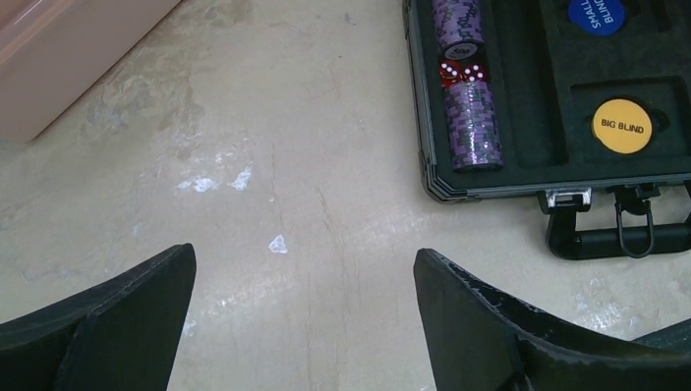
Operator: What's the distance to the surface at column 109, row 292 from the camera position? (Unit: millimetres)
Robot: 96
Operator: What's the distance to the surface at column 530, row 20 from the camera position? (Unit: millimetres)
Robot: 377
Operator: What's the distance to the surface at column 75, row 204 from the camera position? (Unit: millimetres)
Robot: 389
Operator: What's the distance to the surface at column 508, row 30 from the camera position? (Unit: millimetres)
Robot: 381
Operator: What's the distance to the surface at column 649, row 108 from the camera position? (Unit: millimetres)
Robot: 363
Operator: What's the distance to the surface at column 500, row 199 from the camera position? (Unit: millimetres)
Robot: 391
